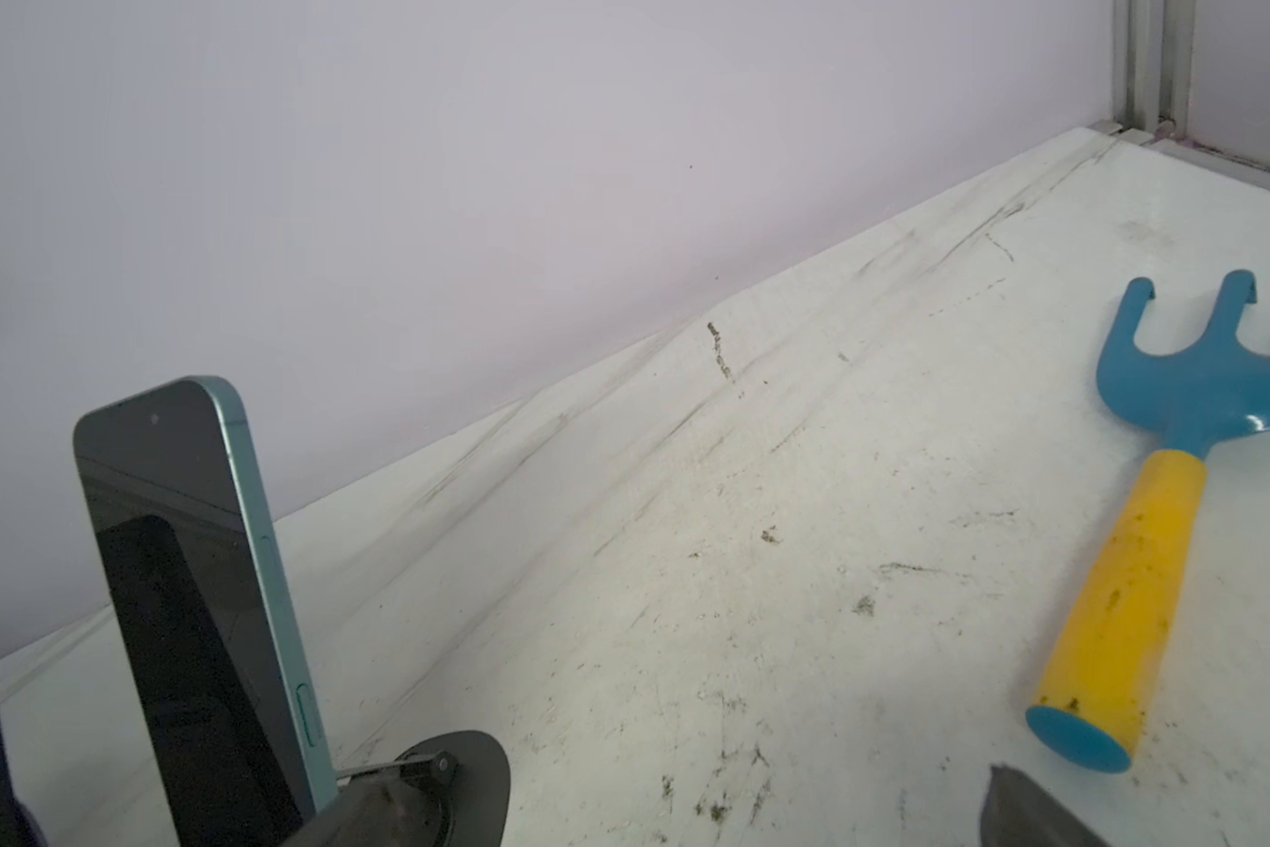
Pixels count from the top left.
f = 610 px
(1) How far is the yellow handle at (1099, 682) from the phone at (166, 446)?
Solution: 26.8 cm
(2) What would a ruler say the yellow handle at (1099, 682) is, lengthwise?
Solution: 10.3 cm
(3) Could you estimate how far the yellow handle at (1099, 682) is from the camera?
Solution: 16.3 cm
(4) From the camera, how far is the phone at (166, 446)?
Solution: 17.7 cm
